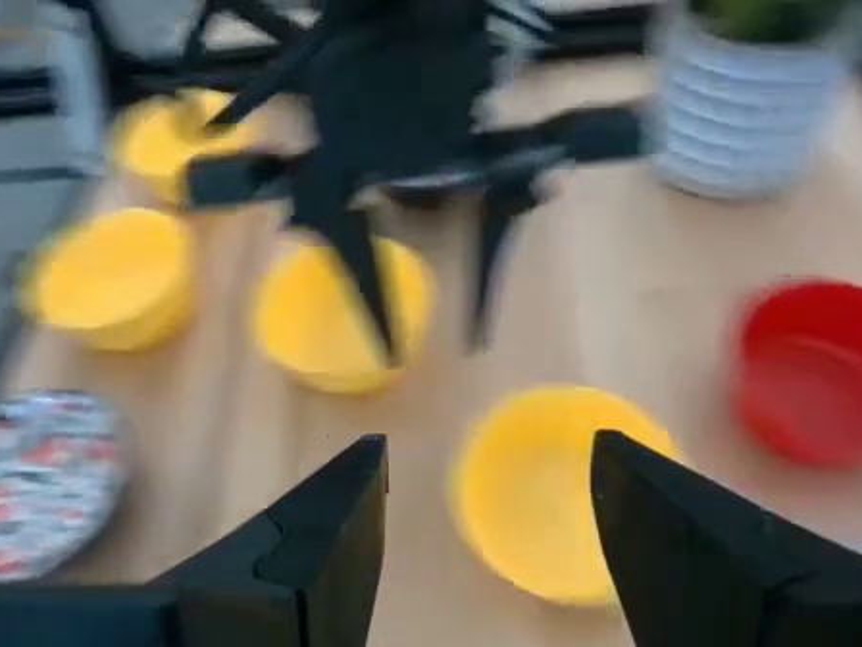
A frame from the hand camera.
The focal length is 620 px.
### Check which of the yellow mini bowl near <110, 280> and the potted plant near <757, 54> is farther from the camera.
The yellow mini bowl.

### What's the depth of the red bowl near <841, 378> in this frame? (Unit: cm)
39 cm.

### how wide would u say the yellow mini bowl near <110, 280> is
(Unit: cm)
12 cm.

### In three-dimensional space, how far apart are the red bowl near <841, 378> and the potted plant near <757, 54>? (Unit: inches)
8 in.

